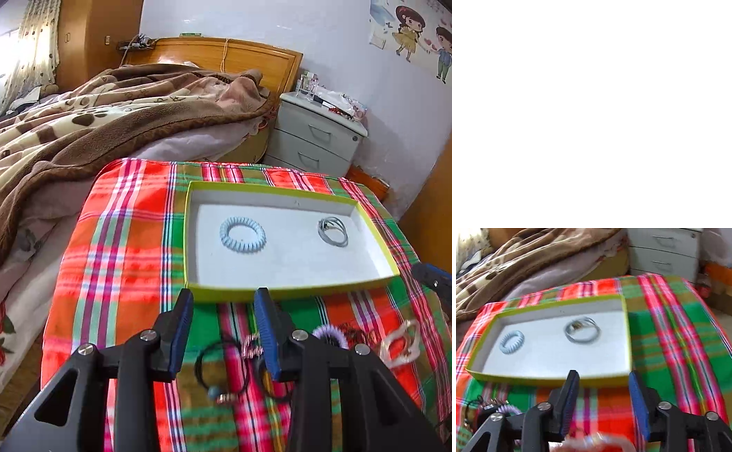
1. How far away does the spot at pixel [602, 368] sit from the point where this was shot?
21.5 centimetres, roughly.
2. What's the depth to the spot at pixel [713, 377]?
Looks like 17.0 centimetres.
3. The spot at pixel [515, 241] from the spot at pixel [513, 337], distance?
My estimate is 122.8 centimetres.
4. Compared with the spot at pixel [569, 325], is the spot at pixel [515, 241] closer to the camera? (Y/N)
N
